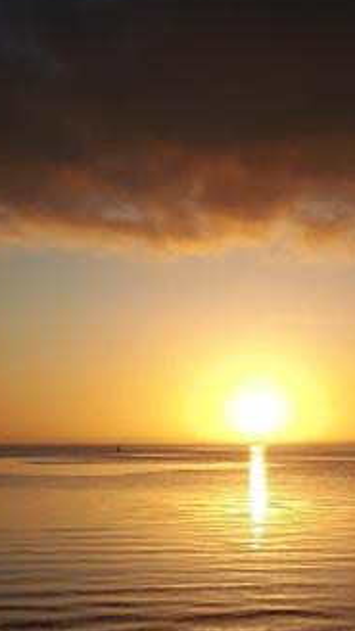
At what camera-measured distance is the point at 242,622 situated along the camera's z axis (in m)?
26.3

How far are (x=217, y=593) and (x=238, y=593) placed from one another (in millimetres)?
770

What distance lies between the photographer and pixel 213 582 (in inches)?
1325

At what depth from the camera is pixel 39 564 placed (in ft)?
127

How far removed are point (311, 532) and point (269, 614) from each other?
25.3 metres

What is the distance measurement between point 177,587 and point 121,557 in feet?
28.6

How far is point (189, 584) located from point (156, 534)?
57.8 ft

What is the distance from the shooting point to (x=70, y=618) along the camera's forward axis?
88.3 ft

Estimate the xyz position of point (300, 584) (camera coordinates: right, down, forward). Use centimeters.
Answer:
(445, 980, 3315)

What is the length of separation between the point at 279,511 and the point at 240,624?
43.8 meters

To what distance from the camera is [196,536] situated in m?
49.6

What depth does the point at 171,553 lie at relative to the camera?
1672 inches

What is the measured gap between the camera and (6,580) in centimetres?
3495

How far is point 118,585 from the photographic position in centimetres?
3286

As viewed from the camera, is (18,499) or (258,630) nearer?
(258,630)

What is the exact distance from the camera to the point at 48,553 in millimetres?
42322

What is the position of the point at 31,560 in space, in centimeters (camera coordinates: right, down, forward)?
(-632, 1053, 3996)

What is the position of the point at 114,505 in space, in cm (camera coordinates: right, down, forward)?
(-509, 1496, 7349)

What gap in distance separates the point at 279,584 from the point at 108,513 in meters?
33.5
